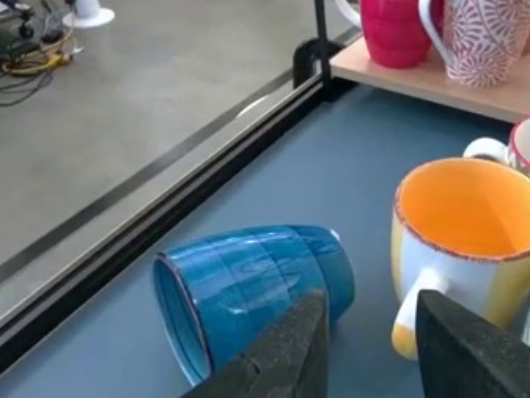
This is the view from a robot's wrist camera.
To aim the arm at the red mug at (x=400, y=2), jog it 2 in to the right and 3 in up.
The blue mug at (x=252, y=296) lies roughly 6 in from the fingertips.
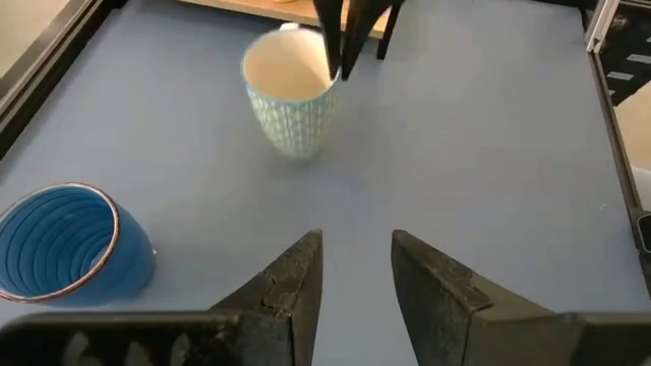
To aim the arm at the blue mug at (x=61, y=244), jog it 9 in to the left and 3 in down.
